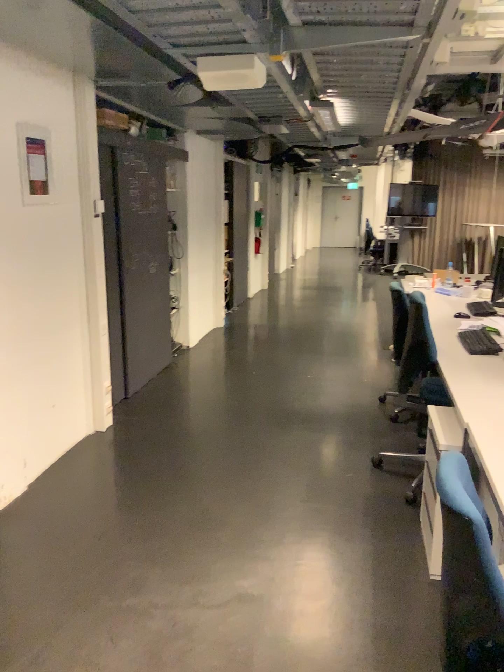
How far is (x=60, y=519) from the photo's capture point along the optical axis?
2.70 metres

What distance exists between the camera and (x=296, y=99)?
11.5ft

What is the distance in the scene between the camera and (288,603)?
2152 mm

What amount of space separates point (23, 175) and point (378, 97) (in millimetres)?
2152

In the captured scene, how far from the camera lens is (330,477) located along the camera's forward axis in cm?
315

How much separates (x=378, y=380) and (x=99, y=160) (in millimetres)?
2875

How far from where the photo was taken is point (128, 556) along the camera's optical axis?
95.8 inches

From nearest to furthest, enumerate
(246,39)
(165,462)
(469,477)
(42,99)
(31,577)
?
1. (469,477)
2. (246,39)
3. (31,577)
4. (42,99)
5. (165,462)

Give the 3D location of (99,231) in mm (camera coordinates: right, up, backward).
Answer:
(-953, 615, -3514)

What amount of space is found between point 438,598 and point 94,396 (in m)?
2.40

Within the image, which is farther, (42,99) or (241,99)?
(241,99)

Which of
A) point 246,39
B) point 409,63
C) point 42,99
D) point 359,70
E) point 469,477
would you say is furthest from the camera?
point 42,99

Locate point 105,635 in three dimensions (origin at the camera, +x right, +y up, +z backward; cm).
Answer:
(-52, -110, -200)

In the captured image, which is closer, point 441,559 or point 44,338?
point 441,559

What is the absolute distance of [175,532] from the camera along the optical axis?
261 cm

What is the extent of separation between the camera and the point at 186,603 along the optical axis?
2156mm

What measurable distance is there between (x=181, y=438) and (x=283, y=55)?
2.36m

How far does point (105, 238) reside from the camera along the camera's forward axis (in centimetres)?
362

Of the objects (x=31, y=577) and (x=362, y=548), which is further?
(x=362, y=548)

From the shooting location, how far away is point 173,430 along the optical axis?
12.4 ft

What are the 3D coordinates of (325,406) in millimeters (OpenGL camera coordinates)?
(566, -595, -4238)

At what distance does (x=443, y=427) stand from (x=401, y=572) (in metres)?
0.63

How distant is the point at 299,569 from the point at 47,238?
7.07 ft
